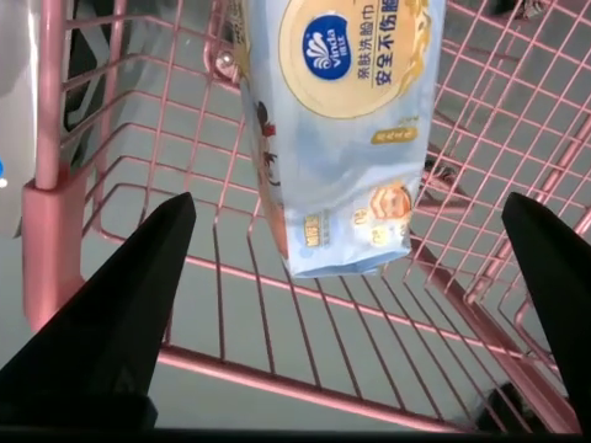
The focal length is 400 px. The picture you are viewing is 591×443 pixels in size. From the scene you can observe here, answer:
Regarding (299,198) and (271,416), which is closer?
(299,198)

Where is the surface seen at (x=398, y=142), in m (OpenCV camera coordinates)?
(0.044, -0.034, 0.167)

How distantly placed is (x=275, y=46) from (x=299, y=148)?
0.131 feet

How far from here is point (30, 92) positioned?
595 mm

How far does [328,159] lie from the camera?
16.7 cm

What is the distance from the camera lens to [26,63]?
1.885ft

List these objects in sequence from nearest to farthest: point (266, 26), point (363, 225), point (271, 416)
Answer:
point (266, 26)
point (363, 225)
point (271, 416)

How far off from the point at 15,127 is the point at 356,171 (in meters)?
0.647

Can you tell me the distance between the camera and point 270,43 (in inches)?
5.69

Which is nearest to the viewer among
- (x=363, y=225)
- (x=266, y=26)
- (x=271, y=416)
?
(x=266, y=26)

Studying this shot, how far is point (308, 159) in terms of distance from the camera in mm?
166

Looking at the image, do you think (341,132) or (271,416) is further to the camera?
(271,416)

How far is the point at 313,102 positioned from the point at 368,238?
7.3cm

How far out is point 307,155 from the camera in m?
0.165

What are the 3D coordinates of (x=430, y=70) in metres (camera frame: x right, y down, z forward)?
(0.053, -0.060, 0.155)

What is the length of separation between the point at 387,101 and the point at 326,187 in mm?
44

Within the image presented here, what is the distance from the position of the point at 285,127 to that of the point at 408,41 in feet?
0.186

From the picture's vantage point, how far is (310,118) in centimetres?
15.7

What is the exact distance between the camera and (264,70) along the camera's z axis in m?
0.151

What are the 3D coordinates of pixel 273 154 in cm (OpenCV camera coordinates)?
(-0.9, -2.8, 16.5)

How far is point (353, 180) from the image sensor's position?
17.4 cm

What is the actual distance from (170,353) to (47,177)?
101mm

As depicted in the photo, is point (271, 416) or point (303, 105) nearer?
point (303, 105)
